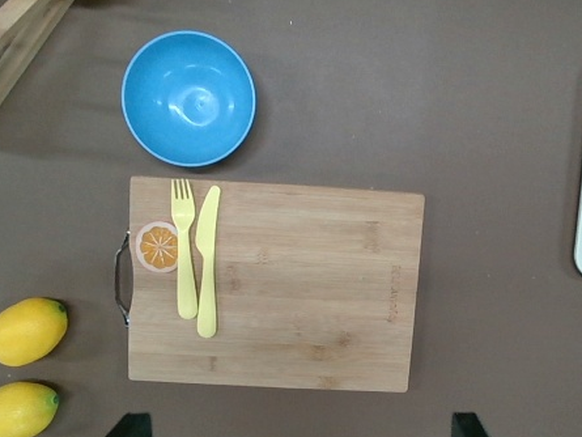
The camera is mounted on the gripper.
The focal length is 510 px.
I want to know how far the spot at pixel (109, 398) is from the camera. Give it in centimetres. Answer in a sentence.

Looking through the camera, the spot at pixel (109, 398) is about 62.0 centimetres away.

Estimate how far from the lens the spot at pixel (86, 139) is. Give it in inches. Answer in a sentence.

Relative to the camera, the spot at pixel (86, 139) sits at a depth of 23.2 inches.

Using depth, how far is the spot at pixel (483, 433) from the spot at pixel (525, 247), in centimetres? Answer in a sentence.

The segment joining the spot at pixel (483, 433) and the spot at pixel (525, 247) has a length of 51.0 centimetres.

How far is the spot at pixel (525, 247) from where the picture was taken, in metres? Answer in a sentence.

The camera is separated from the spot at pixel (525, 247) by 0.584 metres.

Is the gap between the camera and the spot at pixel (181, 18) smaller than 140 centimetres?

Yes.

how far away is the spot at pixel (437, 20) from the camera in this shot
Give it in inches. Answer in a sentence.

From the lens, the spot at pixel (437, 20) is about 22.1 inches away.

